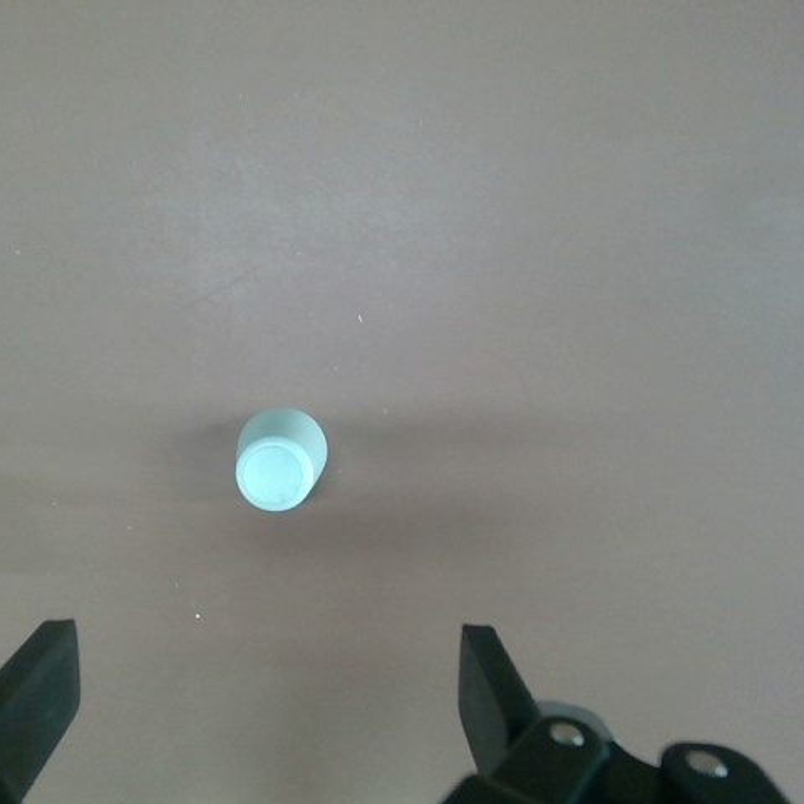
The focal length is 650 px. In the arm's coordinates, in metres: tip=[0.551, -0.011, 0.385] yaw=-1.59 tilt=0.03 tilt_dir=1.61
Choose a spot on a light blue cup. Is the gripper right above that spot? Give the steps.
Light blue cup: at (283, 448)
Going straight down, the gripper lands at: (313, 424)
Gap right in the picture ≈ -0.019 m
Gap up in the picture ≈ -0.006 m
Picture right, in the arm's axes = (cos(yaw), sin(yaw)) = (cos(-1.59), sin(-1.59)) = (-0.019, -1.000)
Picture up, in the arm's axes = (-sin(yaw), cos(yaw)) = (1.000, -0.019)
Move = gap right × picture right + gap up × picture up = -0.019 × (-0.019, -1.000) + (-0.006) × (1.000, -0.019) = (-0.006, 0.019) m
Target = tip + move = (0.551, -0.011) + (-0.006, 0.019) = (0.545, 0.008) m
Length of the move = √((-0.006)² + 0.019²) = 0.01992 m
Lined up (within 0.02 m)? 0.01992 < 0.02, so yes
